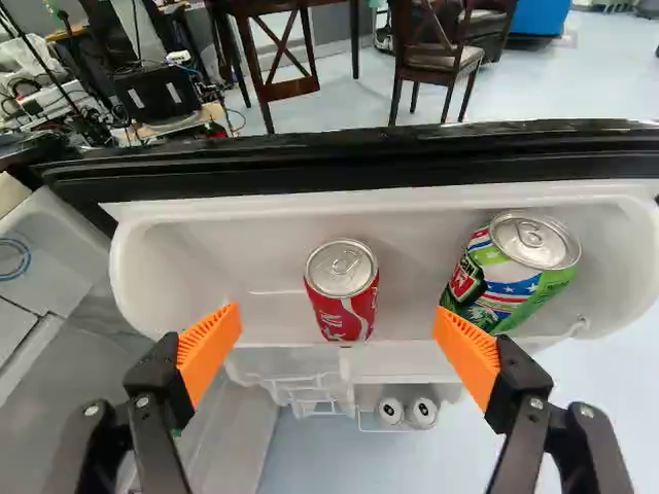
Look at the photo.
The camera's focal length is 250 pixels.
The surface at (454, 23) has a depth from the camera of 1868 mm.
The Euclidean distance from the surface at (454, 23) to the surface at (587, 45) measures 2415 mm.
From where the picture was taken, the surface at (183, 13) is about 1901 mm away.
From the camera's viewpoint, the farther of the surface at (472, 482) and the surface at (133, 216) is the surface at (472, 482).
